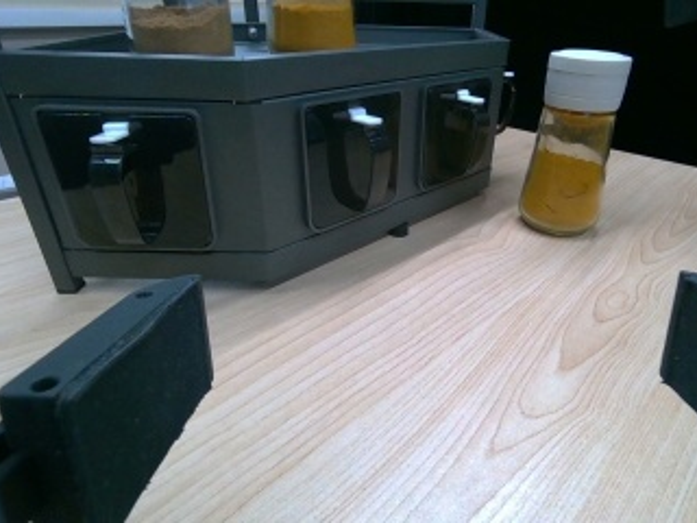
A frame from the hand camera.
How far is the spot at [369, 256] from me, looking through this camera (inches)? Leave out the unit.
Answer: 14.1
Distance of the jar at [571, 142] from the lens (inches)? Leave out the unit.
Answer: 13.6
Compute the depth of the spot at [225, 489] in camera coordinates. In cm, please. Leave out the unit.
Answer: 18.5
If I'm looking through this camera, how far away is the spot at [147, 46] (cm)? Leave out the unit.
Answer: 28.8
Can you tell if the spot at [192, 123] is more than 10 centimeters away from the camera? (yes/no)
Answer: Yes
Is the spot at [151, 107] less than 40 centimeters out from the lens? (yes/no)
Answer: Yes
